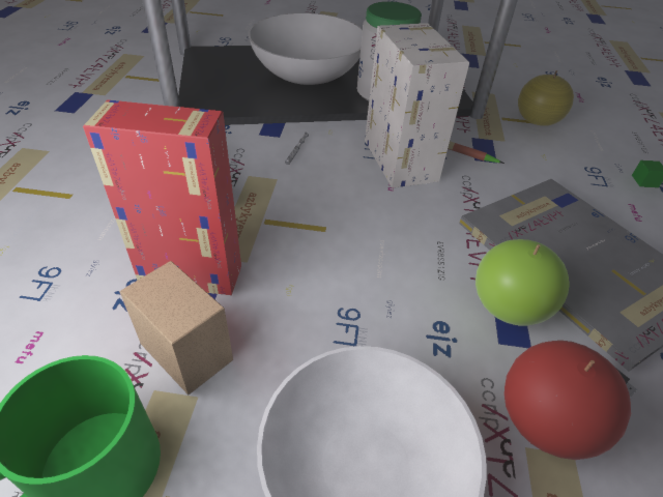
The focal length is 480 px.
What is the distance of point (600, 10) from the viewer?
1097 mm

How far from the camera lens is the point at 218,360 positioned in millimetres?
391

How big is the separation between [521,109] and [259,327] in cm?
51.0

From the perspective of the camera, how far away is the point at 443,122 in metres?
0.541

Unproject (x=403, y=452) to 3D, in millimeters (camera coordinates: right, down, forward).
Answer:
(53, 151, 357)

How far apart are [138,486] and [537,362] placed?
11.22 inches

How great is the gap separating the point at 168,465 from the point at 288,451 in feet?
0.287

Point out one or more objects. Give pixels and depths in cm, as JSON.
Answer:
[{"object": "box", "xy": [412, 101], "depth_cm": 51.2}, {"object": "pen", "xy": [472, 152], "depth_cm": 64.0}, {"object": "cube", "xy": [649, 174], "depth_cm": 60.3}, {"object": "book", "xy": [594, 263], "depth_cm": 49.8}]

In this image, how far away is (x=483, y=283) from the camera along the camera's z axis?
0.430 m

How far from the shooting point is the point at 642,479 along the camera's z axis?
35.6 centimetres

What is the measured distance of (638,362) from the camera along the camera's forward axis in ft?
1.400

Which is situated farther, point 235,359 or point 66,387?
point 235,359

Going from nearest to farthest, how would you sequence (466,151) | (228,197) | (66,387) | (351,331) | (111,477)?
(111,477) → (66,387) → (228,197) → (351,331) → (466,151)

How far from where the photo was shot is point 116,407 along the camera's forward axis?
14.22 inches

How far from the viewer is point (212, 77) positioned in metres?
0.750

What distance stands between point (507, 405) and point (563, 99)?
48.2cm

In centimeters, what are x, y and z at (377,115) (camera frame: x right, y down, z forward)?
(5.7, -16.5, 59.9)

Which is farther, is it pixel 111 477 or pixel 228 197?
pixel 228 197
